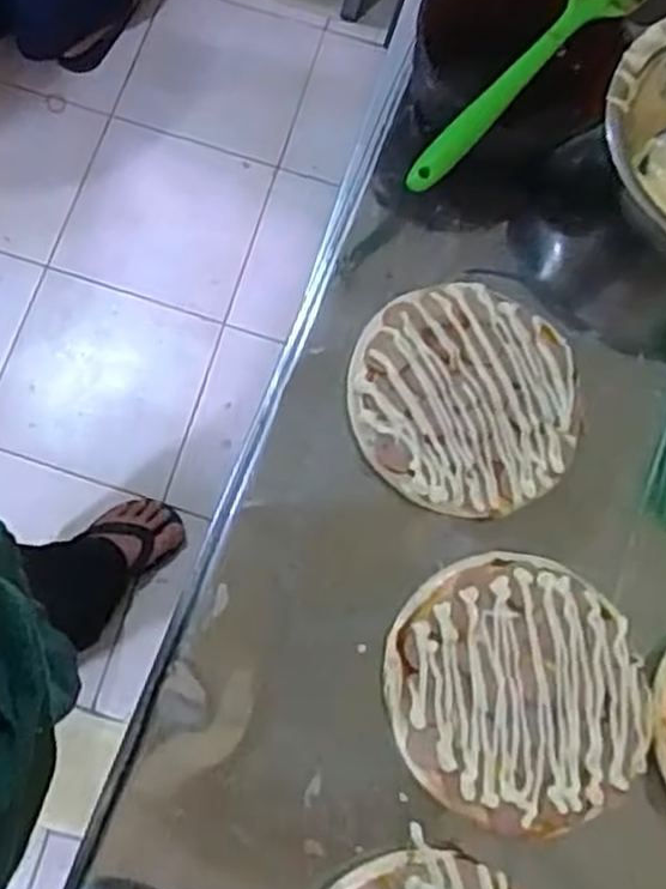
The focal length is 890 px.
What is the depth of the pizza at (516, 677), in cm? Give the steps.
Opposite edges: (516, 553), (516, 836)
Real size ~ 16.5 cm
Size in the image = 836 - 553 = 283 px
Depth = focal length * real size / size in the image = 890 * 16.5 / 283 = 51.9 cm
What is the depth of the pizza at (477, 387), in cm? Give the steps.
Opposite edges: (462, 282), (462, 519)
Real size ~ 15.1 cm
Size in the image = 519 - 282 = 237 px
Depth = focal length * real size / size in the image = 890 * 15.1 / 237 = 56.7 cm
